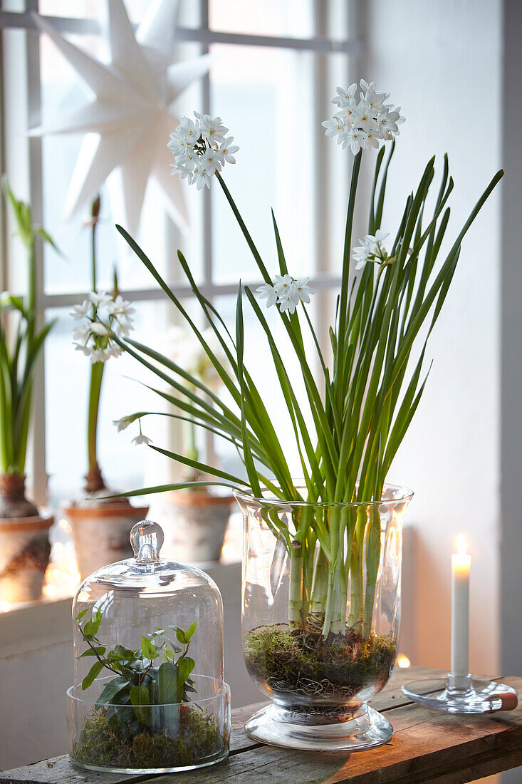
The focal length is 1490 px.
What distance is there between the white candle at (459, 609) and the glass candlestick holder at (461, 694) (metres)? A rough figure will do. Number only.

0.1

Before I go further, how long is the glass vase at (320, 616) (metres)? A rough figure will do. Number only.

0.2

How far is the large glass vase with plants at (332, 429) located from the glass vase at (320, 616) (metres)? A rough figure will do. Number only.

0.2

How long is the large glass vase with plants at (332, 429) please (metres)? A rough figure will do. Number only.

0.6

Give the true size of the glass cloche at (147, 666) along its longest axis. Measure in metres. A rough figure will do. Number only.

0.2

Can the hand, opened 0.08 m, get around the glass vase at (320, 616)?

no

